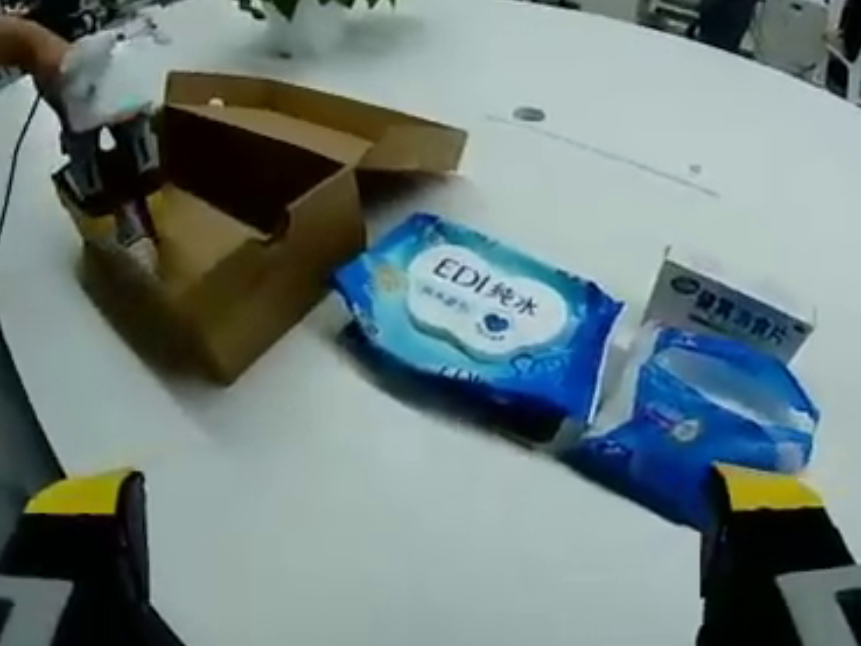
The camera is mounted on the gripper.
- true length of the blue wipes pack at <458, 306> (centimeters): 17.3
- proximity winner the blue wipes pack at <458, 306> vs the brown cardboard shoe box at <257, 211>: blue wipes pack
